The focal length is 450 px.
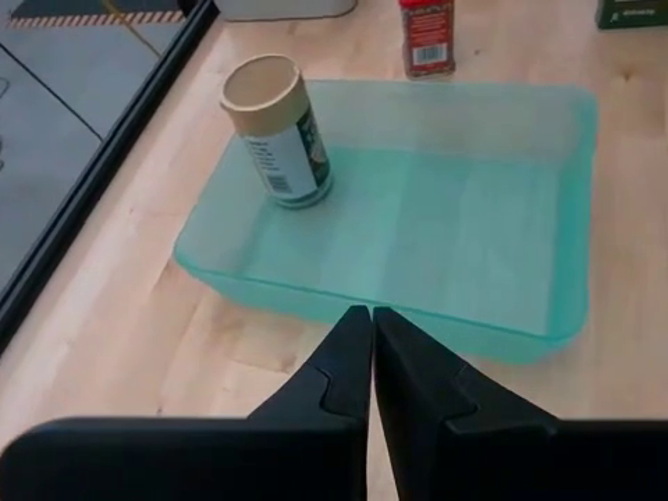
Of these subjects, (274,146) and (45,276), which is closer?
(274,146)

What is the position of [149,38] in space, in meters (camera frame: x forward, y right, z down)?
(2.194, -0.908, -1.043)

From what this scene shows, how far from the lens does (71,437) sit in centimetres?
3.4

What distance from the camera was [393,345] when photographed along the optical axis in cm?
8.4

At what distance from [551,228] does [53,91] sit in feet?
8.157

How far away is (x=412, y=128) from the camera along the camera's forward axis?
1.255ft

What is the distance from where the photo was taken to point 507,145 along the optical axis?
37.0 centimetres

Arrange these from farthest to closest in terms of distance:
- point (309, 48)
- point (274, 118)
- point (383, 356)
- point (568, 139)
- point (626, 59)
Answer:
point (309, 48) → point (626, 59) → point (568, 139) → point (274, 118) → point (383, 356)

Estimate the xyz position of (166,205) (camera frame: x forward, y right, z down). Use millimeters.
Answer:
(421, -158, -43)

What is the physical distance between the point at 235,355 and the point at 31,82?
8.423 feet

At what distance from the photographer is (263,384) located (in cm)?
31.0

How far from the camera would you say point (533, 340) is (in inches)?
9.23

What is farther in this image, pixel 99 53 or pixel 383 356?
pixel 99 53

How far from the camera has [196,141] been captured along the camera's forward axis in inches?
18.13

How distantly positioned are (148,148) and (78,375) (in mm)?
241

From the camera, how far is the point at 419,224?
1.157ft

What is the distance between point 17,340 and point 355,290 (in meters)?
0.291
